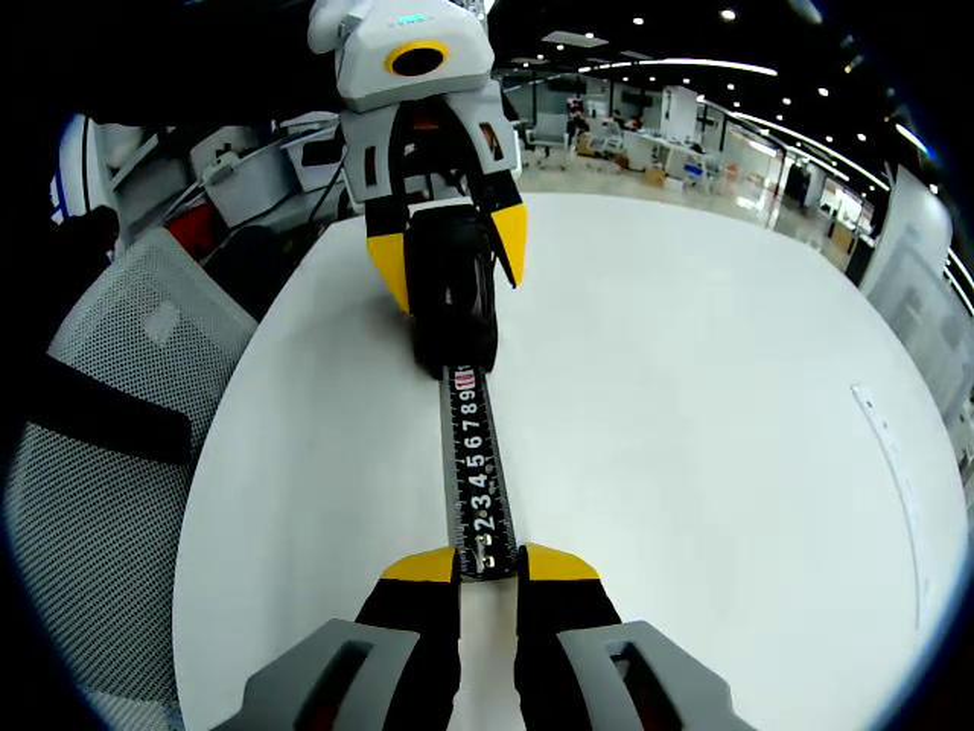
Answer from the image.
* **the tape measure grip opening (millimeters):** 26
